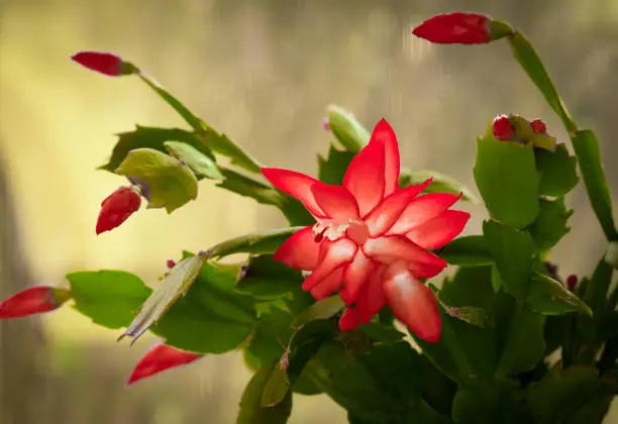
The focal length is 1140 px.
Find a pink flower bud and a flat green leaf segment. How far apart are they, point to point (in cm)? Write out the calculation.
Pink flower bud: at (161, 361), depth: about 41.4 cm
Flat green leaf segment: at (507, 181), depth: about 37.7 cm
Difference in the image plane: about 13.5 cm
Depth difference = 41.4 - 37.7 = 3.7 cm
Distance = sqrt(difference in the image plane^2 + depth difference^2) = sqrt(13.5^2 + 3.7^2) = 14.0 cm
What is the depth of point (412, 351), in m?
0.395
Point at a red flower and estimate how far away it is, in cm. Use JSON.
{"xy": [371, 236], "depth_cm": 32.5}
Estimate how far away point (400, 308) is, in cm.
32.3
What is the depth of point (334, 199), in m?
0.320
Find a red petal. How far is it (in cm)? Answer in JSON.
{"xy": [400, 251], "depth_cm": 32.1}
